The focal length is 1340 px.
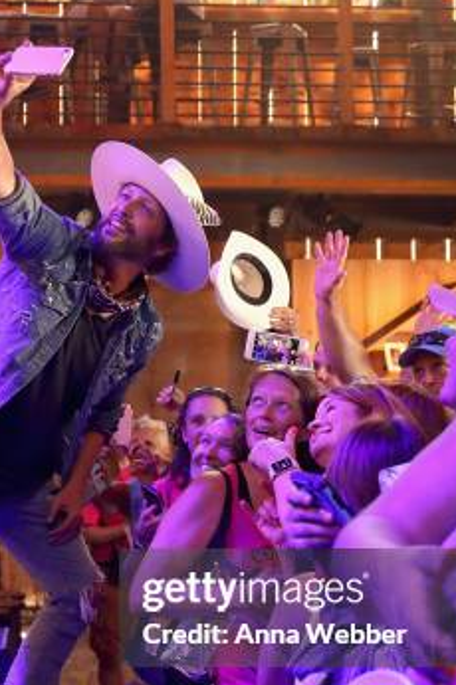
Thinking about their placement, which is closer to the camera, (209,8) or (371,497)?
(371,497)

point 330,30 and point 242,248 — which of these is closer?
point 242,248

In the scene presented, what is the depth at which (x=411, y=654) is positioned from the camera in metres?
0.93

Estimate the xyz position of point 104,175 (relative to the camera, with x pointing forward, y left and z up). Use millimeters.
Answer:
(3183, 293, 396)

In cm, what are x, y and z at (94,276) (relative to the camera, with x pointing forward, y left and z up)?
(296, 30, 15)

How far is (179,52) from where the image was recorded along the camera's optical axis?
28.6 ft

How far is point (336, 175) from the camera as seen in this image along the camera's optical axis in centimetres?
789

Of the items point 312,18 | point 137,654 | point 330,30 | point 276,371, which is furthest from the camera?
point 330,30

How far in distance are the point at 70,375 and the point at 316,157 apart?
5.12 metres

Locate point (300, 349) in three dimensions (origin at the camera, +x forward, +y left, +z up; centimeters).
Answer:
(274, -15, -1)

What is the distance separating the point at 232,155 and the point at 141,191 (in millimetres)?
4969

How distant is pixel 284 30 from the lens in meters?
8.69

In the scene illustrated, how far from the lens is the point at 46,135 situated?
25.4 feet

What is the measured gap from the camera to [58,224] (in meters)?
2.88

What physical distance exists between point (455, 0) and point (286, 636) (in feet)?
33.5

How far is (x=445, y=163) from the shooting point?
313 inches

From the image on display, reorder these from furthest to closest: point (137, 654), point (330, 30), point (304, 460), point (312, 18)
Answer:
1. point (330, 30)
2. point (312, 18)
3. point (304, 460)
4. point (137, 654)

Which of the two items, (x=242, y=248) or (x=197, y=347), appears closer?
(x=242, y=248)

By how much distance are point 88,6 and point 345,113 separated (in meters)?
1.74

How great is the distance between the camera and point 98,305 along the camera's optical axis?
9.75ft

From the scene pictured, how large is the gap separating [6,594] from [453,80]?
5447 millimetres

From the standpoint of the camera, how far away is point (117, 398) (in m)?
3.11

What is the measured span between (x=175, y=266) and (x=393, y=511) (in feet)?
6.81
